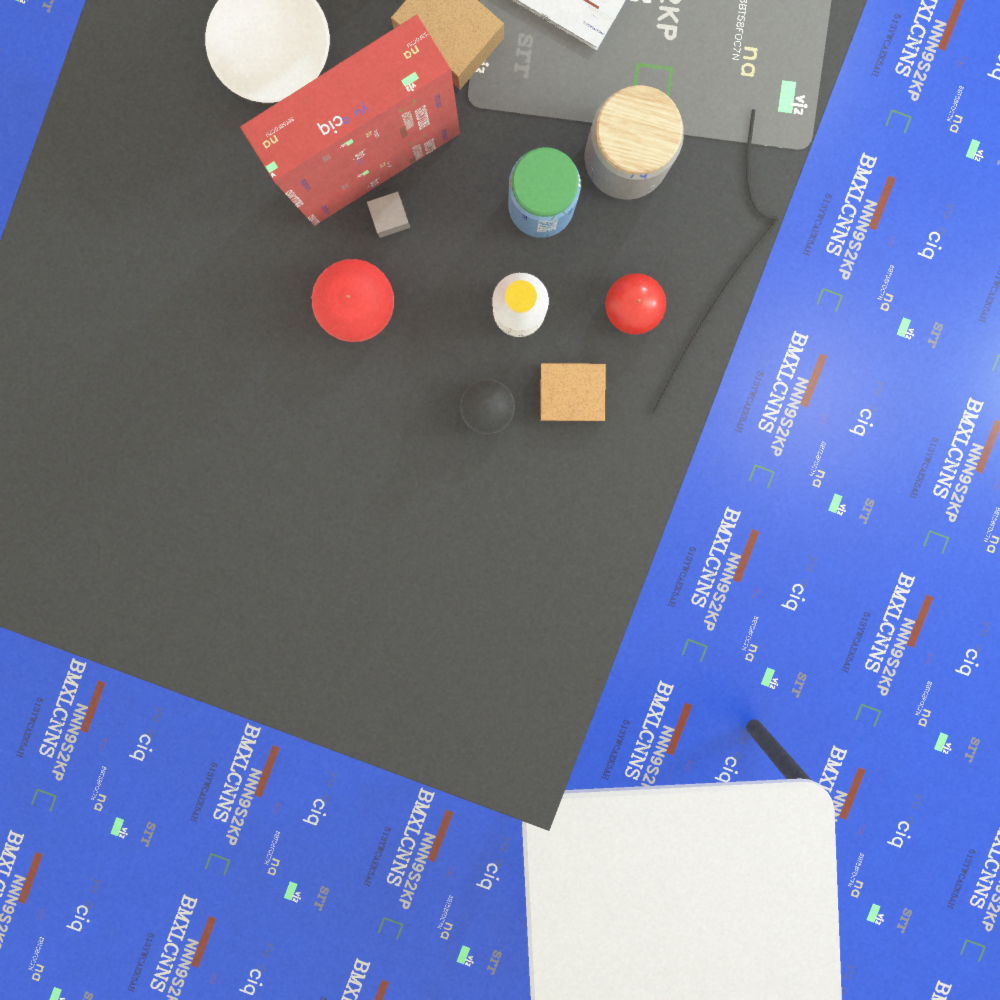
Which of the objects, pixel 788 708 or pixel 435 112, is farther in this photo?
pixel 788 708

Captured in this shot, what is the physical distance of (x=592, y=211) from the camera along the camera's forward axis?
146.1 cm

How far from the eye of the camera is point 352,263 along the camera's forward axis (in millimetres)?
1403

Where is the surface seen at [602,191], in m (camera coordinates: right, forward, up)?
(0.107, 1.450, 0.321)

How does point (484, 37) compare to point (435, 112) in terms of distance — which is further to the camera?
point (484, 37)

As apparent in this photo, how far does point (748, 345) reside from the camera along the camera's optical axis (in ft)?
7.810

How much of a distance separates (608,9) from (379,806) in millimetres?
1467

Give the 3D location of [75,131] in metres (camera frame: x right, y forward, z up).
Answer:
(-0.445, 1.458, 0.386)

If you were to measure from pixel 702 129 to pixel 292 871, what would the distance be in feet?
5.024

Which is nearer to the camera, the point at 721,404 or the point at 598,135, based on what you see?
the point at 598,135

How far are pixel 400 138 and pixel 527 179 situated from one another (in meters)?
0.127

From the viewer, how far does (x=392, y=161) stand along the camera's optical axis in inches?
54.90

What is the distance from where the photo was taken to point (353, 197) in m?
1.444

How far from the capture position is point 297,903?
7.969ft

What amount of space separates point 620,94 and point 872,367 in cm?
119.9

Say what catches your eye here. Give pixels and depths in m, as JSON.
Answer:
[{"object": "box", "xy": [358, 122], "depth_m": 1.198}]

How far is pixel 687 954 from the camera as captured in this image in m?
1.964

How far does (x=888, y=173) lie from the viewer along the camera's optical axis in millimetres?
2366
